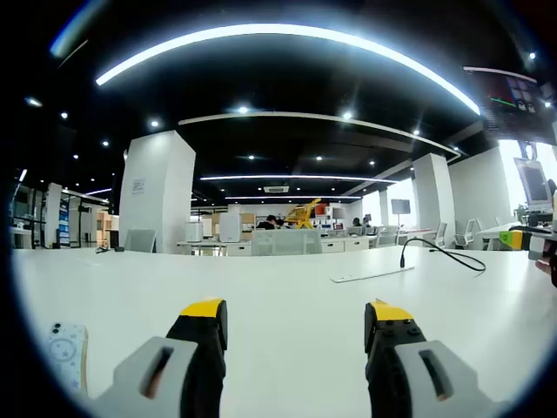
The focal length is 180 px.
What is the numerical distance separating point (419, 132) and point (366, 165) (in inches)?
84.97

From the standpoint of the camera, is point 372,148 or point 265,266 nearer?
point 265,266

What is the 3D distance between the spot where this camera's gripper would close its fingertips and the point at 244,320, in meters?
0.202

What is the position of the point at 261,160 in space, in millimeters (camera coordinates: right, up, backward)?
(-822, 1426, -4740)

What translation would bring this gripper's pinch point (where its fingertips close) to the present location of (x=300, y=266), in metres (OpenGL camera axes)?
(0.037, -0.163, -0.598)

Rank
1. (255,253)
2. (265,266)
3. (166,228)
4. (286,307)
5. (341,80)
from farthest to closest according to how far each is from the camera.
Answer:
(166,228) → (341,80) → (255,253) → (265,266) → (286,307)

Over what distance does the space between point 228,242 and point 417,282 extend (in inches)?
88.10

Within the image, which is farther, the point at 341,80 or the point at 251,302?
the point at 341,80

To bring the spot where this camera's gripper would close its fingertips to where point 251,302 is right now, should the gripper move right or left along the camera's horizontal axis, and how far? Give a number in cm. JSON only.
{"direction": "left", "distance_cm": 8.1}

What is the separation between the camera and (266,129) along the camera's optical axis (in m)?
3.299

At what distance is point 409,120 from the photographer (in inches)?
106.00

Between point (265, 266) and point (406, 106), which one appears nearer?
point (265, 266)

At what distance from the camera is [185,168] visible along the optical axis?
2.889 meters

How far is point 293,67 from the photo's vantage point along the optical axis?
5.993 ft

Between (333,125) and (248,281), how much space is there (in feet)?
11.232

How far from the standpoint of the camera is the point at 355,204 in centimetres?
634.8

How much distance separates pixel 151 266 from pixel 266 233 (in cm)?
71.0

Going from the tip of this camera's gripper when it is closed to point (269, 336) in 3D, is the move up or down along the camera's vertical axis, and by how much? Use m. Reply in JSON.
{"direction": "down", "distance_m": 0.121}

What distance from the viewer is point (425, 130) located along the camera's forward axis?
9.398 feet

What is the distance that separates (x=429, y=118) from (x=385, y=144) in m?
1.297

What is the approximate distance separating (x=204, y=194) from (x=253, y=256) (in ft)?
16.825

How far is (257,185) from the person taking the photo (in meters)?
5.625

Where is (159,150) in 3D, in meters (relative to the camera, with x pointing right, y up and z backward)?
(-2.094, 1.006, -2.218)

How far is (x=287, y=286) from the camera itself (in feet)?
1.523

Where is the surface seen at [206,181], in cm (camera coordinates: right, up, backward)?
(-269.2, 101.9, -528.5)

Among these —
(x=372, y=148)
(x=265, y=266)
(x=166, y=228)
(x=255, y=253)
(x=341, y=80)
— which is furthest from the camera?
(x=372, y=148)

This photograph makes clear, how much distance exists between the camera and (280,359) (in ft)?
0.534
